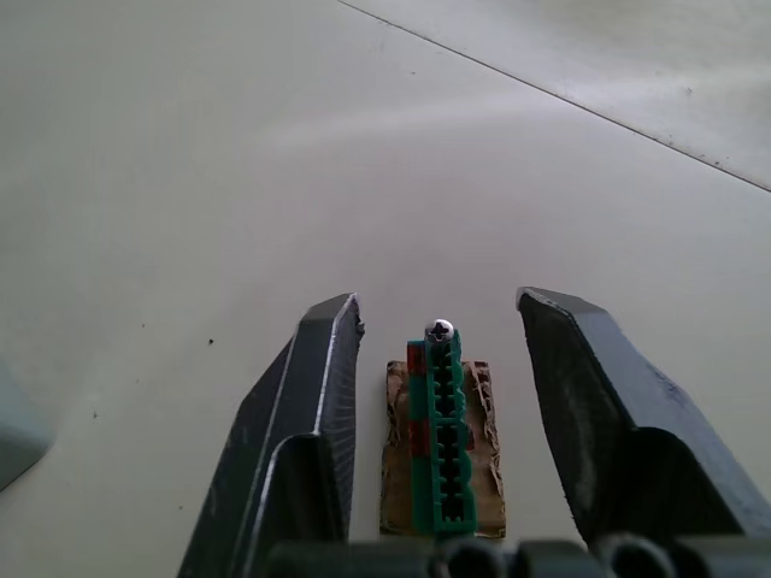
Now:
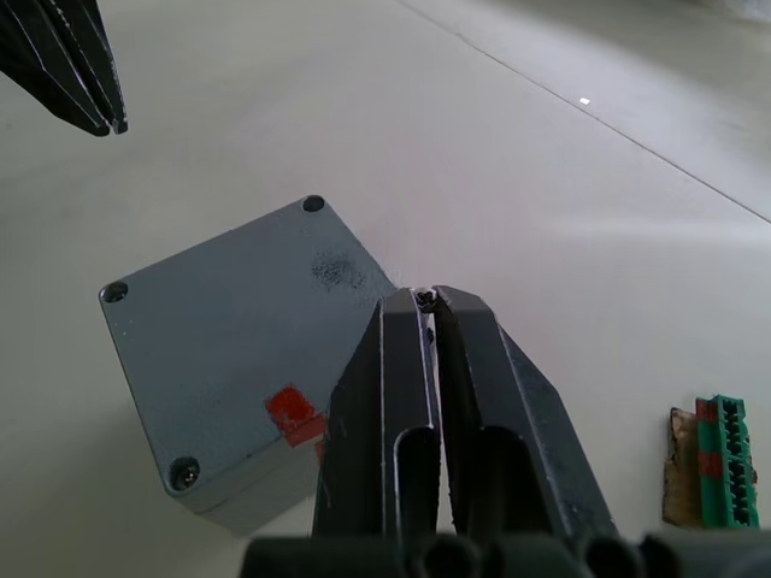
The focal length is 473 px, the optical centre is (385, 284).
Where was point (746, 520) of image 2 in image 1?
[459, 512]
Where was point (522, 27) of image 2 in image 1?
out of view
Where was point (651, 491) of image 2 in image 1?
hidden
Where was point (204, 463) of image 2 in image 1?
out of view
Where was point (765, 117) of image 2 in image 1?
out of view
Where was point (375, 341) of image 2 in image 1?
on the gripper
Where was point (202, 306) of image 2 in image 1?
out of view
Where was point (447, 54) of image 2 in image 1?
out of view
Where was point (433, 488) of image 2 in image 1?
on the gripper
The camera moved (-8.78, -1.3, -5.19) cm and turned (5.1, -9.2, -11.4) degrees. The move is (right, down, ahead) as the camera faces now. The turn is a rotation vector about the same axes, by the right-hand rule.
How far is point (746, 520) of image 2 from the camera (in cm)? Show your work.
Same point in image 1: (459, 512)
Lens distortion: small
Without the rotation = (459, 512) rotated by (-5.1, 9.2, 11.4) degrees = (489, 594)
Parallax in x = 489 - 746 = -257 px
Pixels from centre = 489 - 385 = 104 px
Depth = (focal length · move right - pixels from centre · move ahead) / parallax = (473 · (-8.78) - 104 · (-5.19)) / (-257) = (-4152.94 - (-539.76)) / (-257) = -3613.18 / (-257) = 14.1 cm
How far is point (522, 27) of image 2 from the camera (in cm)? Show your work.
Same point in image 1: out of view, so can't triangulate
Depth ≈ 34.7 cm
